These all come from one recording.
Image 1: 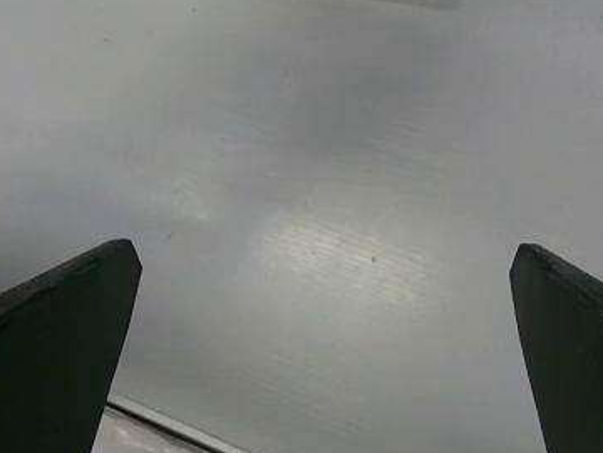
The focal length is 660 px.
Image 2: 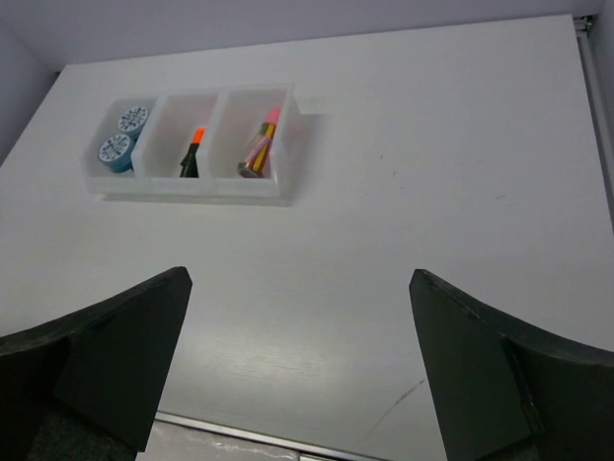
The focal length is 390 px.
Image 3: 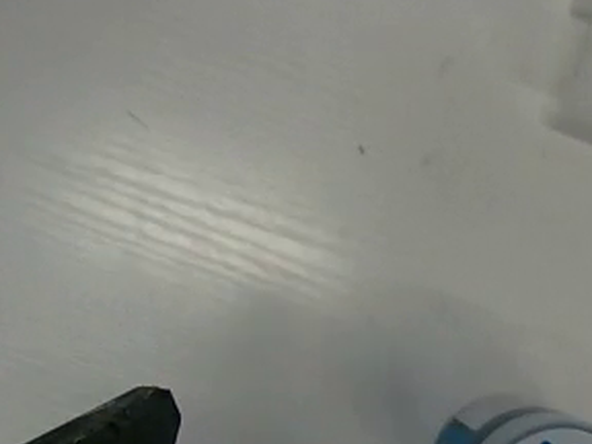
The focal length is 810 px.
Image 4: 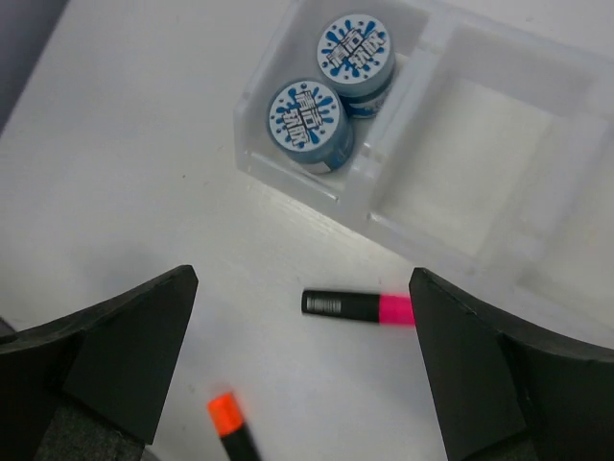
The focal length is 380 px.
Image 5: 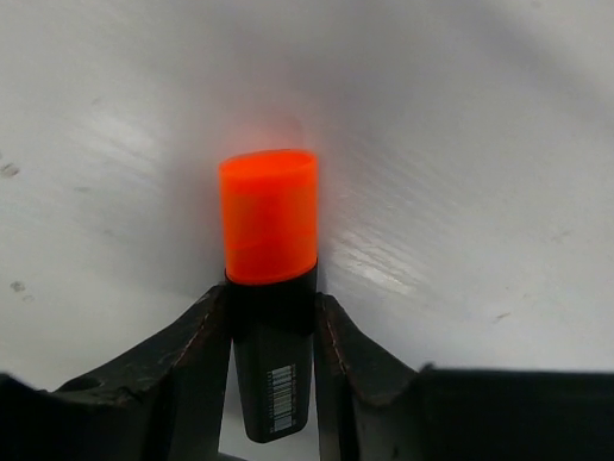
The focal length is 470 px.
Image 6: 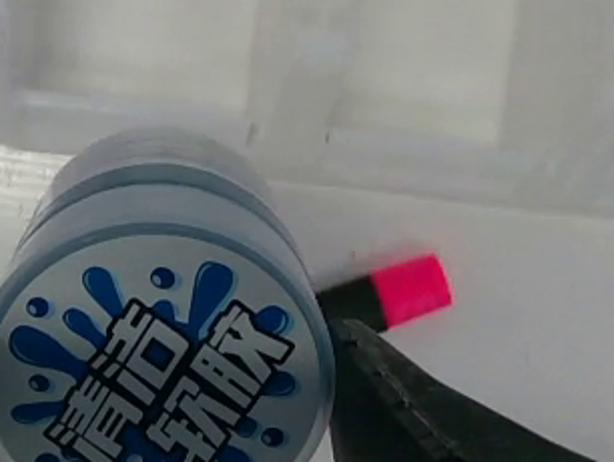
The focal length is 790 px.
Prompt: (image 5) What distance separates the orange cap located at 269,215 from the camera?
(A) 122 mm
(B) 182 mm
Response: A

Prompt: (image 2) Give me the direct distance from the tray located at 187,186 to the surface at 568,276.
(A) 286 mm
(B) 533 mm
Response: B

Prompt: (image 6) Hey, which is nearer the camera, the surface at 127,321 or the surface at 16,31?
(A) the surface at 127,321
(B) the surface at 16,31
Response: A

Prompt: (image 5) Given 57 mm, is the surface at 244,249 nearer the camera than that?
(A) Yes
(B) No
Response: B

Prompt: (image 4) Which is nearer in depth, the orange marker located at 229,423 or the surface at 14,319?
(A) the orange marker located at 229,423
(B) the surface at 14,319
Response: A

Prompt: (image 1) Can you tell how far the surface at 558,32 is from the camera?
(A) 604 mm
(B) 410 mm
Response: B

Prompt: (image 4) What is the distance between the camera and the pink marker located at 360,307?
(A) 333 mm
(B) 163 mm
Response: A

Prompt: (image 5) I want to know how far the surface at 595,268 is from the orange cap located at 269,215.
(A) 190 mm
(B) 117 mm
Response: B

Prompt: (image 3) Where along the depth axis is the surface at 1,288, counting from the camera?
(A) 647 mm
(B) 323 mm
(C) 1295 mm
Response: B

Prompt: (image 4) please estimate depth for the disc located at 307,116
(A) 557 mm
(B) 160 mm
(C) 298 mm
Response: C

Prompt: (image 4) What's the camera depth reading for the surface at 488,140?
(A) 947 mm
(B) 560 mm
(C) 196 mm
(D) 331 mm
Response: D

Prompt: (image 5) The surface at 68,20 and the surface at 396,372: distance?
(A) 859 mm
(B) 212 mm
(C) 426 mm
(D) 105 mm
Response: D

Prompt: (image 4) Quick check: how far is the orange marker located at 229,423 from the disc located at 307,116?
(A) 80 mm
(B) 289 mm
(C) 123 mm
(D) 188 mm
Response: B

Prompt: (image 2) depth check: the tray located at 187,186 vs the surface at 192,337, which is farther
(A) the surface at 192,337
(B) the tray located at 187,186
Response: B

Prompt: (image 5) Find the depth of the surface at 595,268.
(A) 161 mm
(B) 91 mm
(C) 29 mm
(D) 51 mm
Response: A

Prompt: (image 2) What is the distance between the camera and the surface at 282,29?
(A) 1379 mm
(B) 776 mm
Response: B

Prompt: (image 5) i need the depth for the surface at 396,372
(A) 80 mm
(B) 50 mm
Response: A

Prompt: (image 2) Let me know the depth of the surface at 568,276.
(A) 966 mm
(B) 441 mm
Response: B

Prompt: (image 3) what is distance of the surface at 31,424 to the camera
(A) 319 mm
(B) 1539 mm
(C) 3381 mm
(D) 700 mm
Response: A

